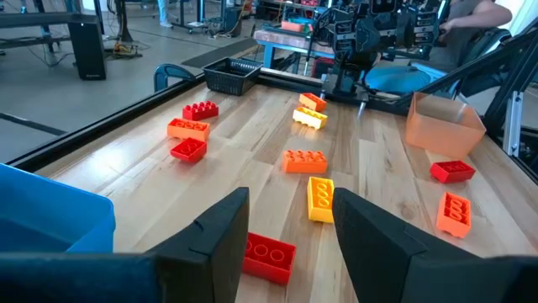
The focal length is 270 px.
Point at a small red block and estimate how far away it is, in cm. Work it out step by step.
Location: (189, 151)
Opposite edges: (176, 146), (204, 154)
Size in pixels = sqrt((204 - 176)^2 + (154 - 146)^2) = 29 px
Physical size ≈ 4.1 cm
Depth = focal length * physical size / size in pixels = 270 * 4.1 / 29 = 38.2 cm
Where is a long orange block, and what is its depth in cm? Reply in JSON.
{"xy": [455, 205], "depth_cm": 36.4}
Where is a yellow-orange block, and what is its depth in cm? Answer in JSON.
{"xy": [320, 189], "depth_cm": 35.6}
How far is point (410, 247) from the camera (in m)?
0.06
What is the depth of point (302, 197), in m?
0.37
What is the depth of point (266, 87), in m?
0.75
